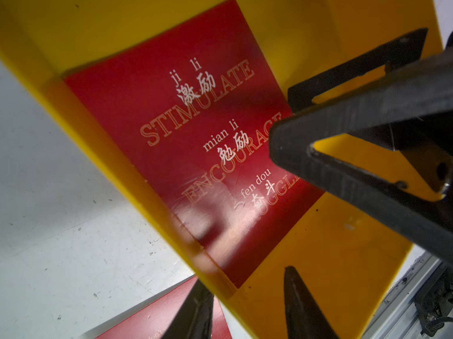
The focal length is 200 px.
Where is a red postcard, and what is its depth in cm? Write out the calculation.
Pixel: (197, 145)
Edges: (148, 39), (294, 225)
Size in pixels = sqrt((294 - 148)^2 + (225 - 39)^2) = 236 px
Real size: about 14.0 cm
Depth = focal length * real size / size in pixels = 200 * 14.0 / 236 = 11.9 cm
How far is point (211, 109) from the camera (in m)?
0.11
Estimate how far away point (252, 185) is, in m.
0.13
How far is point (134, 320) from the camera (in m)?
0.16
